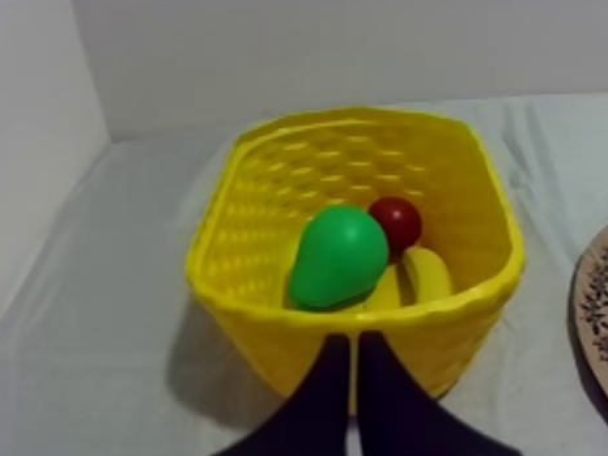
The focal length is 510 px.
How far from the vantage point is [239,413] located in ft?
1.057

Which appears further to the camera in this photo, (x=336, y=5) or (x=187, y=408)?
(x=336, y=5)

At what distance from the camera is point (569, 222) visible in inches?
16.07

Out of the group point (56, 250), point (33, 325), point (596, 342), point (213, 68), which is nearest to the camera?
point (596, 342)

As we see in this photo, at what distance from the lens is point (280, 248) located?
0.428m

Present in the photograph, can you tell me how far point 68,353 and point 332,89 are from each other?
465 mm

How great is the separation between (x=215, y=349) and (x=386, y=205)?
176mm

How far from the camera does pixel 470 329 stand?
247mm

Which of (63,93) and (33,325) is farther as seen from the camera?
(63,93)

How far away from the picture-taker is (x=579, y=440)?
0.251 metres

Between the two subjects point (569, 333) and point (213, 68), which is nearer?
point (569, 333)

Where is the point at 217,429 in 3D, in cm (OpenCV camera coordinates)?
(-5.9, 13.3, 31.4)

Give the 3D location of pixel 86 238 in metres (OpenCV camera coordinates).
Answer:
(-0.247, 0.011, 0.537)

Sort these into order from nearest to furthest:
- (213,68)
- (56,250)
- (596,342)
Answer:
(596,342), (56,250), (213,68)

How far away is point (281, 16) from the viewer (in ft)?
2.010

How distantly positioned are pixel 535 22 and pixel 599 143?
0.192 metres

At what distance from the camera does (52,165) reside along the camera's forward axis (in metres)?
0.576

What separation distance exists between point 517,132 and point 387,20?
21.7 centimetres

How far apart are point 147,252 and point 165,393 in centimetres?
18.3

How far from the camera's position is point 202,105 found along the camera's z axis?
0.693m

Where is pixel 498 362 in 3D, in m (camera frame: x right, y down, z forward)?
(0.130, 0.091, 0.314)

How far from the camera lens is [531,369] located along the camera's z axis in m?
0.302

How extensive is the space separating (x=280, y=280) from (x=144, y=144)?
0.400 metres
